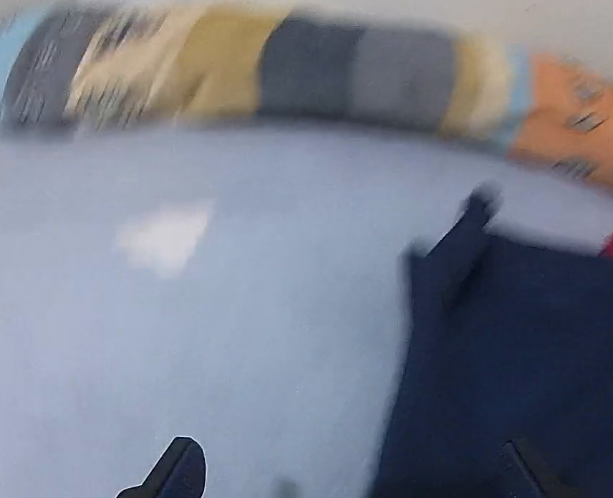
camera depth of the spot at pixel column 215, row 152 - 0.466 m
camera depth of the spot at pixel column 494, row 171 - 0.472 m
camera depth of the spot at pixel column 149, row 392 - 0.206 m
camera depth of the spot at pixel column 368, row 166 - 0.446 m
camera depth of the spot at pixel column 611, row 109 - 0.465 m
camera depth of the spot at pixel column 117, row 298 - 0.265 m
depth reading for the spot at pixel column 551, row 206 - 0.412 m
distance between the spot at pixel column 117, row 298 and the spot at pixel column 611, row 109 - 0.596 m
